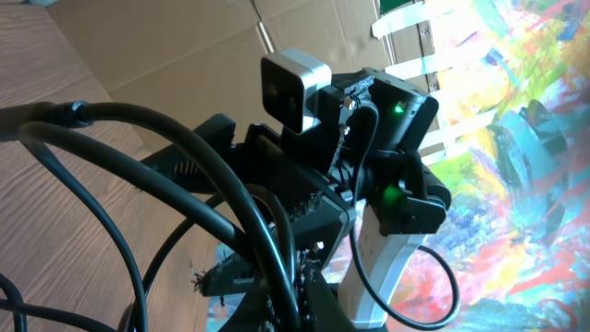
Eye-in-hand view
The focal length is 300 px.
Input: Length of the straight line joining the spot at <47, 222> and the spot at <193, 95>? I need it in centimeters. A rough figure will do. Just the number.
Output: 46
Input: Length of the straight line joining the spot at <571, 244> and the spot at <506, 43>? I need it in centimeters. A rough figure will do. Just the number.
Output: 106
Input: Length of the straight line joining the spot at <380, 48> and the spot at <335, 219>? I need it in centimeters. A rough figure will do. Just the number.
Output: 78
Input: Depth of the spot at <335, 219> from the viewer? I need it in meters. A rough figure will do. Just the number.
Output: 0.17
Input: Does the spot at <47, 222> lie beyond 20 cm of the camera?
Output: Yes
